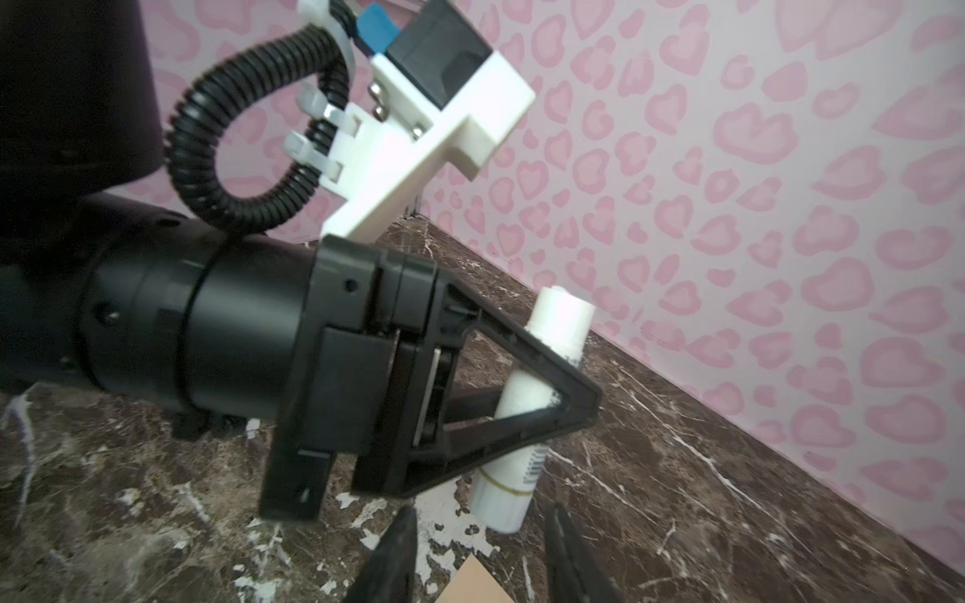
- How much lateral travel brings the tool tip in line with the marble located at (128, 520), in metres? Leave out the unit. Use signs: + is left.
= +0.280
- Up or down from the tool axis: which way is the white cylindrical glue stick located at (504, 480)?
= down
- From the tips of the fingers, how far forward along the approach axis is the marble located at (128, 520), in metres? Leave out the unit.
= 0.110
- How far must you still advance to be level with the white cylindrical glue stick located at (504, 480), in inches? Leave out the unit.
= 1.0
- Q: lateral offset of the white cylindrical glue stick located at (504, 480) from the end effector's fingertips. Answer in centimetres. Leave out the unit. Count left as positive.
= -1.1
